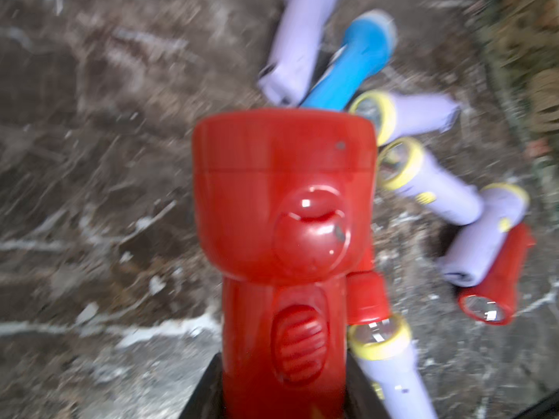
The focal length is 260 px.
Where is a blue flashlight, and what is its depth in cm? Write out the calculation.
Pixel: (369, 40)
Opposite edges: (334, 54), (370, 76)
Apparent size = √((370 - 334)² + (76 - 54)²) = 42 px
Actual size ≈ 3.7 cm
Depth = focal length · actual size / apparent size = 260 · 3.7 / 42 = 22.9 cm
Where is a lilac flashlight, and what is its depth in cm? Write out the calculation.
Pixel: (284, 80)
Opposite edges: (274, 37), (317, 50)
Apparent size = √((317 - 274)² + (50 - 37)²) = 45 px
Actual size ≈ 3.6 cm
Depth = focal length · actual size / apparent size = 260 · 3.6 / 45 = 20.8 cm
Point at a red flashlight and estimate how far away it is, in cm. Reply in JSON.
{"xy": [488, 300], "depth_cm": 25.4}
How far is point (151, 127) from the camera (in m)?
0.183
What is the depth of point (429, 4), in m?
0.343
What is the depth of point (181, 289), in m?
0.177
